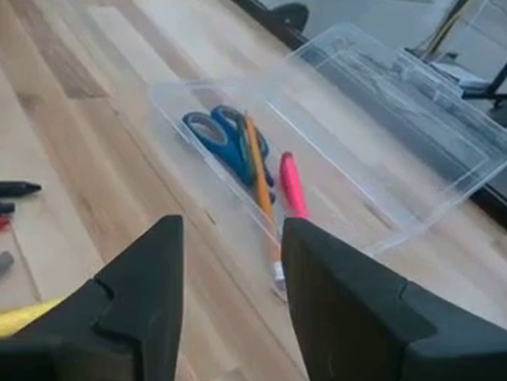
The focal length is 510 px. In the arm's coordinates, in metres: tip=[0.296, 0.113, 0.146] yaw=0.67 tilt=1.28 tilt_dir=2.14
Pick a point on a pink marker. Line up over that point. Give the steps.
Pink marker: at (294, 183)
Going straight down, the gripper lands: below the image
Gap right in the image: about 0.135 m
Gap up in the image: about 0.233 m
Image right, in the arm's axes = (cos(yaw), sin(yaw)) = (cos(0.67), sin(0.67)) = (0.784, 0.621)
Image up, in the arm's axes = (-sin(yaw), cos(yaw)) = (-0.621, 0.784)
Move = gap right * image right + gap up * image up = 0.135 * (0.784, 0.621) + 0.233 * (-0.621, 0.784) = (-0.039, 0.267) m
New position = tip + move = (0.296, 0.113) + (-0.039, 0.267) = (0.257, 0.380) m
Length of the move = sqrt((-0.039)^2 + 0.267^2) = 0.270 m
Lined up already (within 0.02 m)? 0.270 >= 0.02, so no
